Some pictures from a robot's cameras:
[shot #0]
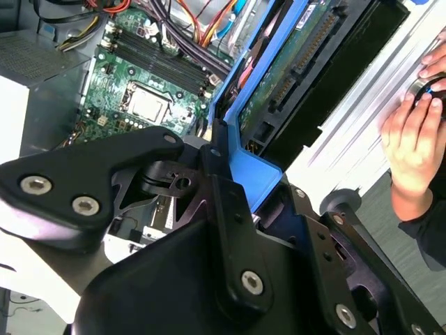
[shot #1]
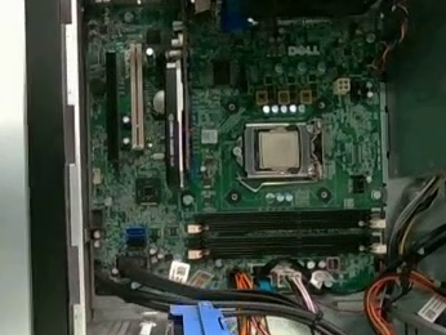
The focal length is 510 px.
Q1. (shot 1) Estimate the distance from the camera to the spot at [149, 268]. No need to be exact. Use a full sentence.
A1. The z-distance from the camera to the spot at [149, 268] is 41 cm.

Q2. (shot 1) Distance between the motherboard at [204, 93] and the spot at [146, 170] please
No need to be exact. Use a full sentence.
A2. Measured point to point, the motherboard at [204, 93] and the spot at [146, 170] are 8 cm apart.

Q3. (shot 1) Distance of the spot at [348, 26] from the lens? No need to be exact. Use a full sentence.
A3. Measured from the camera, the spot at [348, 26] is 45 cm away.

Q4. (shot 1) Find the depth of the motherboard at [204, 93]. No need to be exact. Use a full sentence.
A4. Relative to the camera, the motherboard at [204, 93] sits at a depth of 43 cm.

